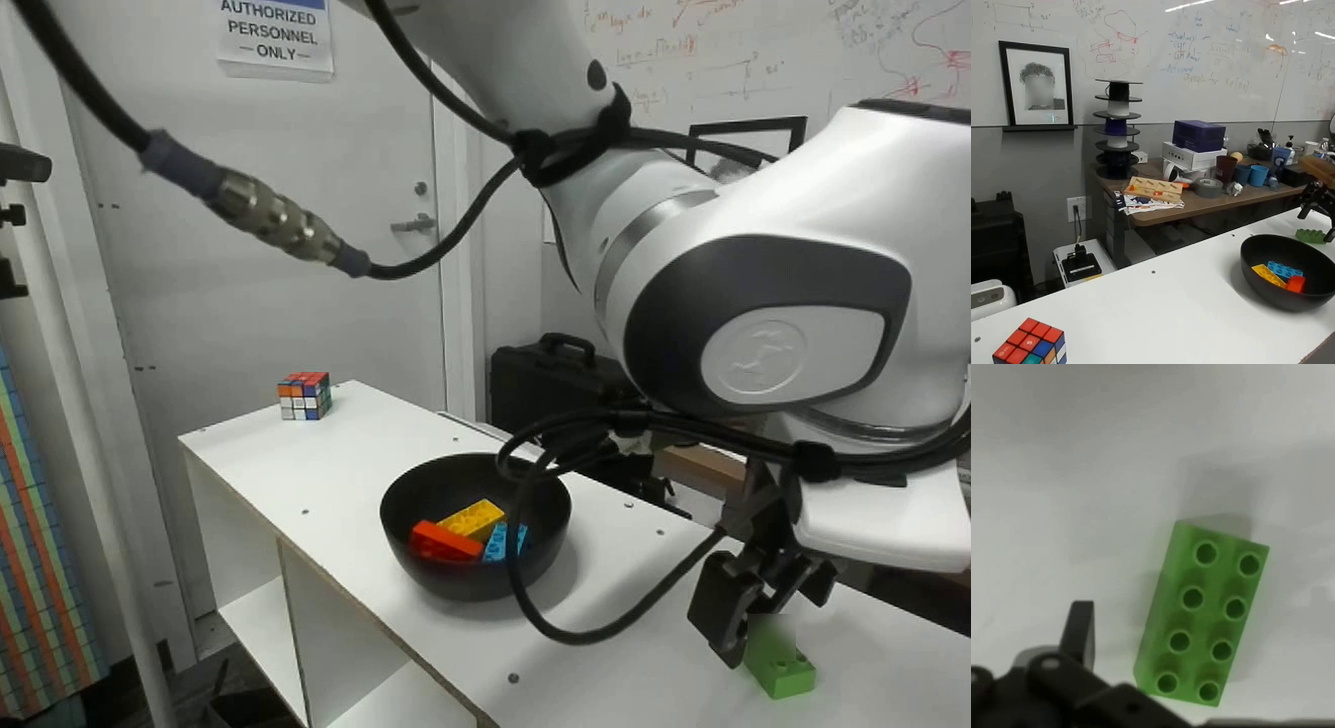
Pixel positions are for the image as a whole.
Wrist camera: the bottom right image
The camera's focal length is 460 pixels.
Is the width of the green brick at 1198,619 above 9cm?

no

What's your best estimate of how long the green brick at 1198,619 is? Tell me briefly.

I'd put the green brick at 1198,619 at 6.8cm.

